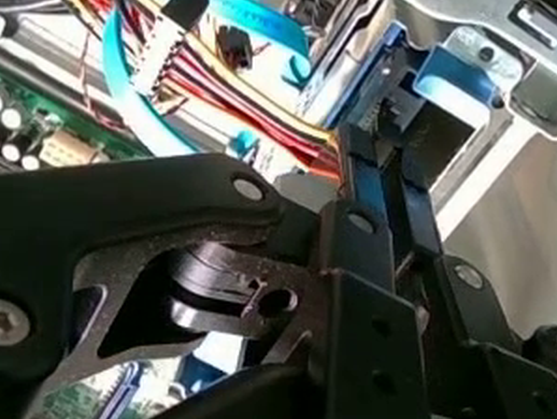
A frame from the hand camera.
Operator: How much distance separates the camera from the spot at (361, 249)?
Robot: 11.4 centimetres or so.
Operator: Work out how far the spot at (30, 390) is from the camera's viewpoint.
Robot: About 6.8 centimetres from the camera.
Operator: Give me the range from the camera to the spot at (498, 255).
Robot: Estimated at 27.9 centimetres.
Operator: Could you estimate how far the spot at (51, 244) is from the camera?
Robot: 8.3 centimetres from the camera.
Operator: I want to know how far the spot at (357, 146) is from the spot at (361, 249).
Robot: I get 4.4 centimetres.
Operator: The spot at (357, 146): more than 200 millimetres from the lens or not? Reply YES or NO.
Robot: NO
